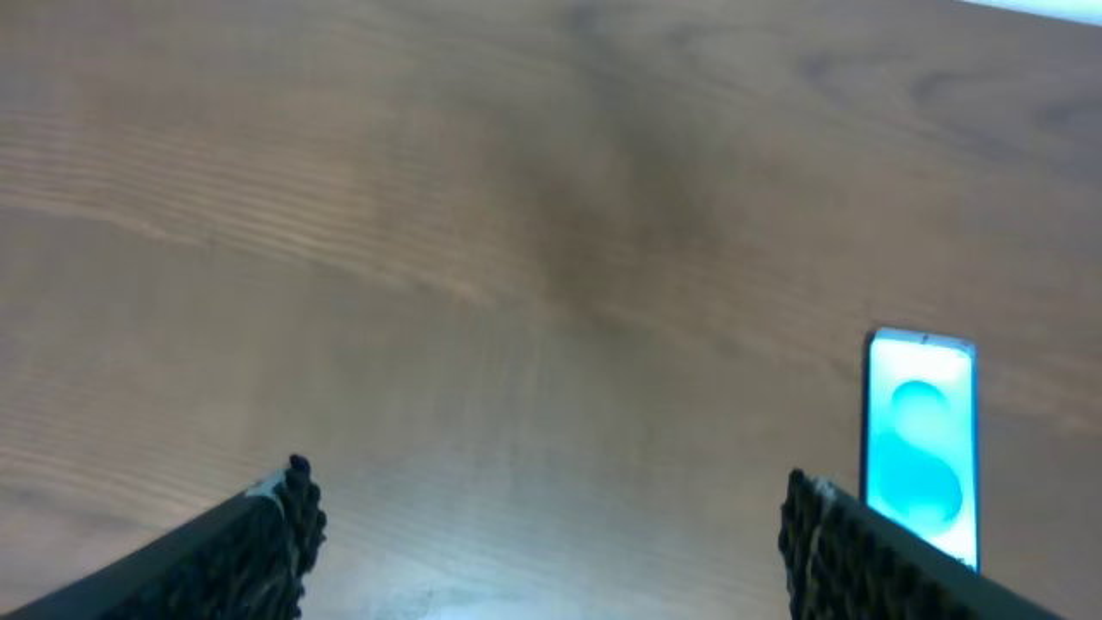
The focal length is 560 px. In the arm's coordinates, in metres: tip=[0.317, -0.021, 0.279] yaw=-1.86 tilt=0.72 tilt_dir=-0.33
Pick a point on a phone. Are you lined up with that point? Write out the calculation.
Phone: pixel (920, 441)
Spot straight below the gripper: (538, 471)
Error right in the picture ~ 0.258 m
Error up in the picture ~ 0.020 m
Picture right, in the arm's axes = (cos(yaw), sin(yaw)) = (cos(-1.86), sin(-1.86)) = (-0.285, -0.958)
Picture up, in the arm's axes = (-sin(yaw), cos(yaw)) = (0.958, -0.285)
Move = error right * picture right + error up * picture up = 0.258 * (-0.285, -0.958) + 0.020 * (0.958, -0.285) = (-0.054, -0.253) m
New position = tip + move = (0.317, -0.021) + (-0.054, -0.253) = (0.263, -0.274) m
Length of the move = sqrt((-0.054)**2 + (-0.253)**2) = 0.259 m
Lined up (within 0.02 m)? 0.259 >= 0.02, so no
